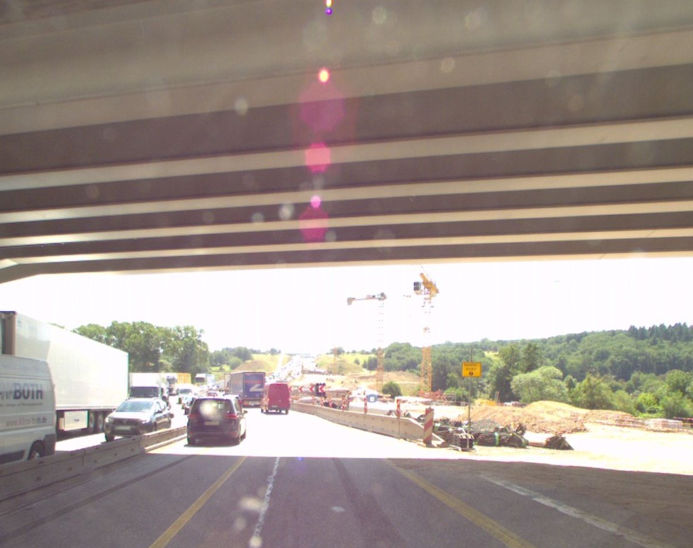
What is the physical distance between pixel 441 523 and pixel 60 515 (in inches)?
195

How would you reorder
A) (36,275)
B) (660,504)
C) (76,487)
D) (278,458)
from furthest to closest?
(36,275)
(278,458)
(76,487)
(660,504)

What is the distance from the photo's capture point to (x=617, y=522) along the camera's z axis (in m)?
6.70

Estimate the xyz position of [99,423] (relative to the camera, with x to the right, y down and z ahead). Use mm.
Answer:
(-11000, 6455, 23370)

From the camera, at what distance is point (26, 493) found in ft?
27.4

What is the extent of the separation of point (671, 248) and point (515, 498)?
34.9ft

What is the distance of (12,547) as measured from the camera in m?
5.17

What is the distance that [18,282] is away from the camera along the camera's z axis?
19.1 m

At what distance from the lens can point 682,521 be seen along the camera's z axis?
679 cm

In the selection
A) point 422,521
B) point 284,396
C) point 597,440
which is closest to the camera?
point 422,521

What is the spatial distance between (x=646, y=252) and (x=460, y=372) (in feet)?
18.5

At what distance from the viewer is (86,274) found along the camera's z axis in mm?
18569

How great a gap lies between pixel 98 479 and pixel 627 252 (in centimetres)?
1424

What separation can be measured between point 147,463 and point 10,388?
3.99 meters

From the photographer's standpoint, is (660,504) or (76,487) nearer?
(660,504)

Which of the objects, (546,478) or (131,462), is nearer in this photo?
(546,478)

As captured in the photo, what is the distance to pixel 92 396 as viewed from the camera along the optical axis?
22.3 metres

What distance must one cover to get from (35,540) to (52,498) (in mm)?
2870

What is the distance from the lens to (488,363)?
667 inches

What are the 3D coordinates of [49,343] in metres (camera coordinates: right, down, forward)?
(-9.96, 2.27, 17.95)

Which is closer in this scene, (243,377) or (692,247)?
(692,247)

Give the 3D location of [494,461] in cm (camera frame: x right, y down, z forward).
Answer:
(359, 452, 1340)

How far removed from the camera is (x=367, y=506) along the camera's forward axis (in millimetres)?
7532
